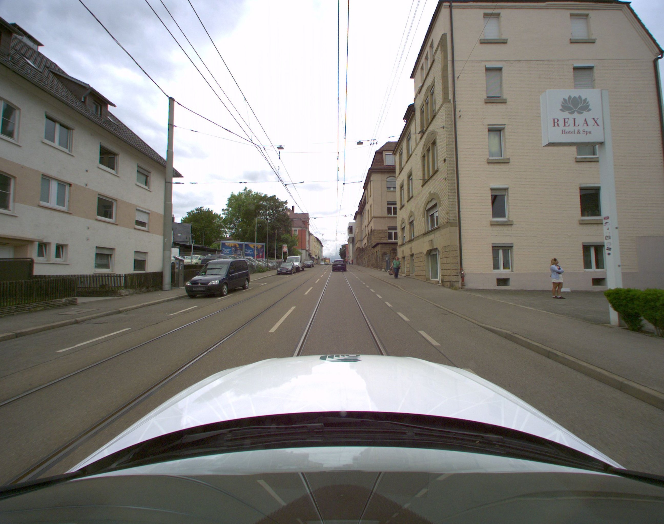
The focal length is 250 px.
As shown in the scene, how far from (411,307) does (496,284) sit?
23.0 feet

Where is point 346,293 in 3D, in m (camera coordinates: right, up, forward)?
(0.48, -1.52, 11.67)

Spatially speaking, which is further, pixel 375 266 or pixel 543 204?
pixel 375 266

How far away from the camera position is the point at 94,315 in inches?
282

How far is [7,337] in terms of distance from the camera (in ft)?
17.2

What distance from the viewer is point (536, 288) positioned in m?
12.5

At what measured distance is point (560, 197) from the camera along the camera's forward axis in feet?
41.9

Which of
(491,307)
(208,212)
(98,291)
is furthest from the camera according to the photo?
(208,212)

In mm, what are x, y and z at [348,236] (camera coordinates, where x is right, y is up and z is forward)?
(3819, 7580, 77811)

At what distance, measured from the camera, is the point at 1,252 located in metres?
10.5

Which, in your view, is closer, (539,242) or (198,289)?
(198,289)

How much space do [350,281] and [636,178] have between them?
1636cm

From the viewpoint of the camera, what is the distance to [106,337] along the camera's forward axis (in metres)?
5.26

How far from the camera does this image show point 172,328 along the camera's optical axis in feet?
19.2

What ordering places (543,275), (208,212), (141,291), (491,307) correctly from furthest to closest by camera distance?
(208,212), (543,275), (141,291), (491,307)

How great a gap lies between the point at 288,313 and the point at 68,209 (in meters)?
13.4

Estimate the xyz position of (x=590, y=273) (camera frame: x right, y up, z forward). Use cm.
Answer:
(1287, -64, 1258)

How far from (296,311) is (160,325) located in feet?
11.3

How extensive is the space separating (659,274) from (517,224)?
750 centimetres

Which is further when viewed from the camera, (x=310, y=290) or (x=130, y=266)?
(x=130, y=266)

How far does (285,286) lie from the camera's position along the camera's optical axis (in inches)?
583

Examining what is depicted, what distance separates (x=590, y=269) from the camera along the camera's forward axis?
41.9 ft

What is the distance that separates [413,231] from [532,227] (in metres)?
8.13
